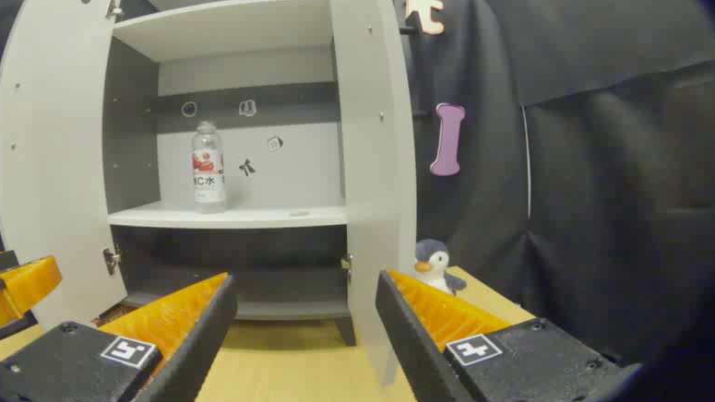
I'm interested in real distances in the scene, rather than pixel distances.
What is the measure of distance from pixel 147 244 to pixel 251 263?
0.310 metres

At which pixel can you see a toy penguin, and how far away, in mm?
(434, 264), 666 mm

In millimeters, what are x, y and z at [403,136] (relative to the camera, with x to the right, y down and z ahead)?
(37, -55, 225)

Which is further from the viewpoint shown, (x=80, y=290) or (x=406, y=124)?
(x=80, y=290)

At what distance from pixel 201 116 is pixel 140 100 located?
0.180m

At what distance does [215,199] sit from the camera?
1.796 ft

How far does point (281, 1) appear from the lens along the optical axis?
40.0 centimetres

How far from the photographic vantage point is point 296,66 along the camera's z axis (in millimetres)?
702

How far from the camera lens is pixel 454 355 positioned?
79 mm

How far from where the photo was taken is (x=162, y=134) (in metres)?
0.652

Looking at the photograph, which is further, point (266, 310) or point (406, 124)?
point (266, 310)

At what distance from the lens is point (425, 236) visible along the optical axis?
1160 mm

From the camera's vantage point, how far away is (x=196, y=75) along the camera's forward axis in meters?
0.644

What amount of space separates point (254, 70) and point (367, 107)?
1.804 ft

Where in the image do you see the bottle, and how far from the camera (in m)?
(208, 167), 0.530 m

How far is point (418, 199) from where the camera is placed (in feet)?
3.633

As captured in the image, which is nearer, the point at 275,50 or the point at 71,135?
the point at 71,135

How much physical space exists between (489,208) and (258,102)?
987mm

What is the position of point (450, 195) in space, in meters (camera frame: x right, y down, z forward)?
(0.368, -0.018, 1.125)
